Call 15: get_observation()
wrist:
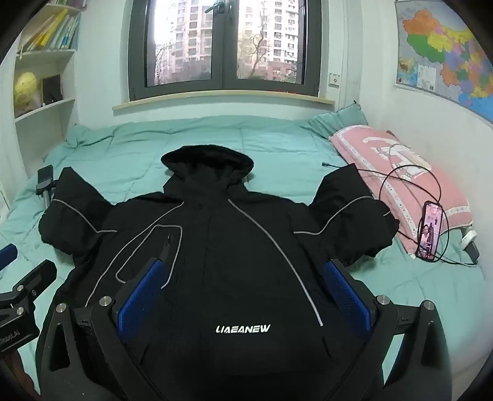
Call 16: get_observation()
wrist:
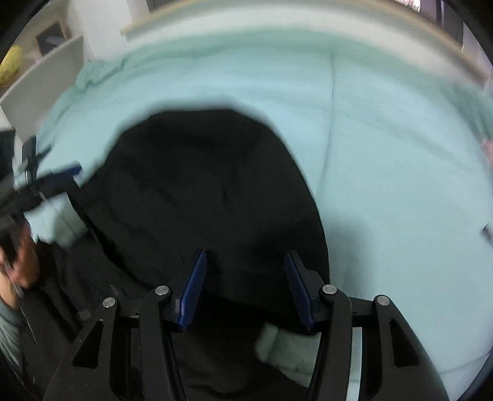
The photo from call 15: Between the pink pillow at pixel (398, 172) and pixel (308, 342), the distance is 588 mm.
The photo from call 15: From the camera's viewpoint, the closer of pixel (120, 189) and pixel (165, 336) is pixel (165, 336).
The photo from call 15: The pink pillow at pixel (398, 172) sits 486 mm from the camera.
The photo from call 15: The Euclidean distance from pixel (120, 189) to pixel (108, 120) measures 786 mm.
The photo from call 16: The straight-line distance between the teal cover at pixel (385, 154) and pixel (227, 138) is 205 mm.
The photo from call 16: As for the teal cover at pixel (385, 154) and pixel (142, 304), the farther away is the teal cover at pixel (385, 154).
